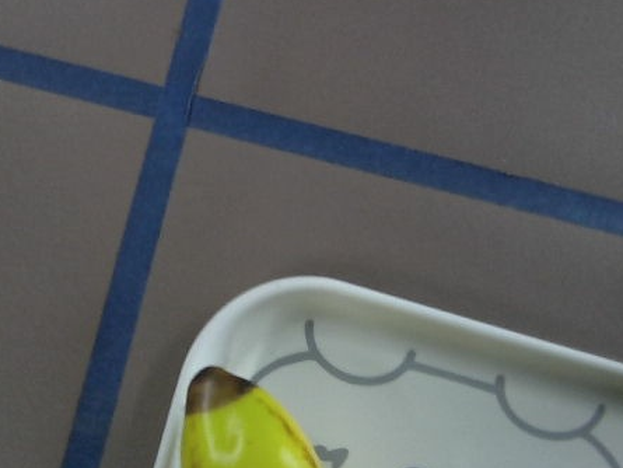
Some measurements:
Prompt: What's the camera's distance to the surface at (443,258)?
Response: around 189 millimetres

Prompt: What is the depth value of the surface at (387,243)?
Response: around 188 millimetres

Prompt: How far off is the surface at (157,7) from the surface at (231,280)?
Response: around 84 millimetres

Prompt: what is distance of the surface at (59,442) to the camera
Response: around 172 millimetres

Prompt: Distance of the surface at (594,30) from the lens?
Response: around 203 millimetres

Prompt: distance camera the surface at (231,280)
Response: around 182 millimetres

